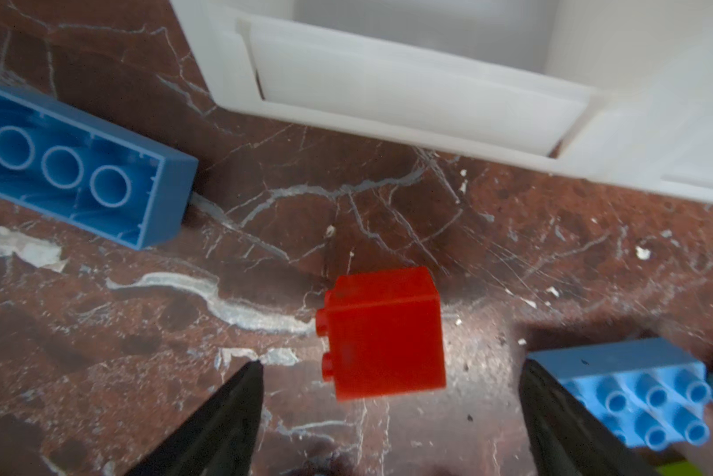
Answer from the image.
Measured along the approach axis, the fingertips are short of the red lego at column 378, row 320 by 1.2 centimetres.
